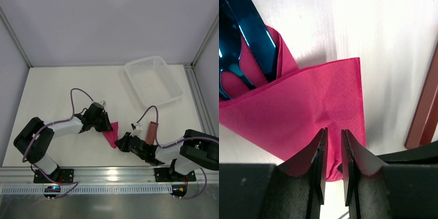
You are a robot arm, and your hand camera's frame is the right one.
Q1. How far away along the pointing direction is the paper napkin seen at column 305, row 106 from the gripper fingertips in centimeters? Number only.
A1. 2.4

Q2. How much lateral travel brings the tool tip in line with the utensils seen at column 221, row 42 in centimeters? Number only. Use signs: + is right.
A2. -6.9

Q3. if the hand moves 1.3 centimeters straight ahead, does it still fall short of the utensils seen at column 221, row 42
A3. Yes.

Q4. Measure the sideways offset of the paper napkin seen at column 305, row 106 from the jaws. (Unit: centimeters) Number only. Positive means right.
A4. -2.5

